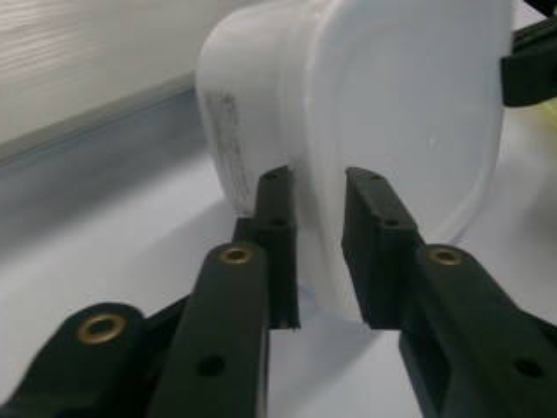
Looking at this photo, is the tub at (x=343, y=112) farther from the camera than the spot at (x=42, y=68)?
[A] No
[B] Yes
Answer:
[A] No
